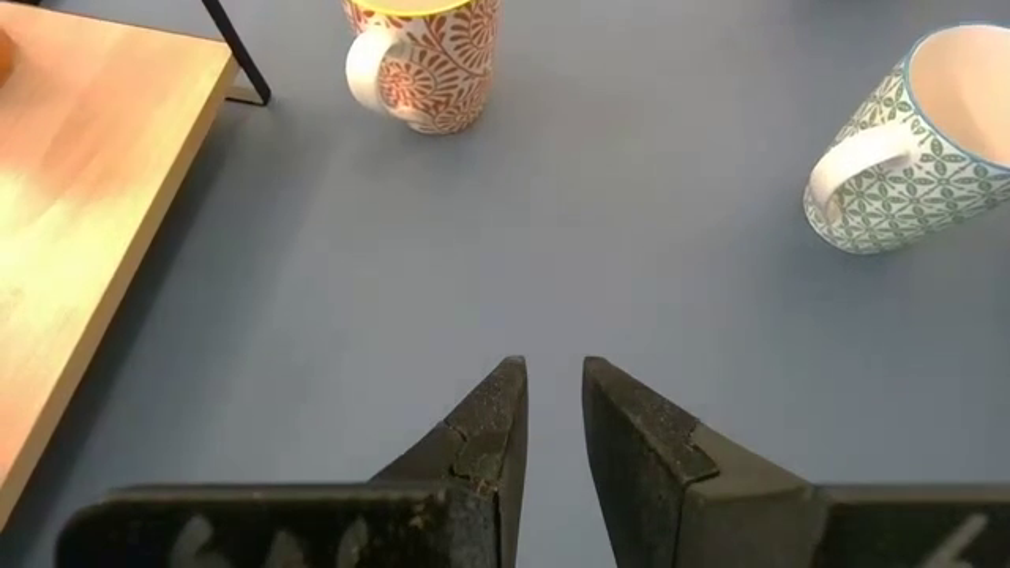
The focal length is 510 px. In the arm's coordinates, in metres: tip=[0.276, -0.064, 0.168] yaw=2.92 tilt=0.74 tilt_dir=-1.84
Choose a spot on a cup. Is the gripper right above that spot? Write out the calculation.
Cup: at (422, 49)
Going straight down, the gripper lands at: (514, 452)
Offset right in the picture ≈ -0.050 m
Offset up in the picture ≈ 0.191 m
Picture right, in the arm's axes = (cos(yaw), sin(yaw)) = (cos(2.92), sin(2.92)) = (-0.976, 0.220)
Picture up, in the arm's axes = (-sin(yaw), cos(yaw)) = (-0.220, -0.976)
Move = offset right × picture right + offset up × picture up = -0.050 × (-0.976, 0.220) + 0.191 × (-0.220, -0.976) = (0.007, -0.197) m
Target = tip + move = (0.276, -0.064) + (0.007, -0.197) = (0.283, -0.261) m
Distance to move = √(0.007² + (-0.197)²) = 0.197 m
Lined up (within 0.02 m)? 0.197 ≥ 0.02, so no
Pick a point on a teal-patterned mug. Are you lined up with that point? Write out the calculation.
Teal-patterned mug: at (909, 174)
Going straight down, the gripper lands at: (514, 452)
Offset right in the picture ≈ 0.185 m
Offset up in the picture ≈ 0.117 m
Picture right, in the arm's axes = (cos(yaw), sin(yaw)) = (cos(2.92), sin(2.92)) = (-0.976, 0.220)
Picture up, in the arm's axes = (-sin(yaw), cos(yaw)) = (-0.220, -0.976)
Move = offset right × picture right + offset up × picture up = 0.185 × (-0.976, 0.220) + 0.117 × (-0.220, -0.976) = (-0.206, -0.073) m
Target = tip + move = (0.276, -0.064) + (-0.206, -0.073) = (0.070, -0.137) m
Distance to move = √((-0.206)² + (-0.073)²) = 0.219 m
Lined up (within 0.02 m)? 0.219 ≥ 0.02, so no
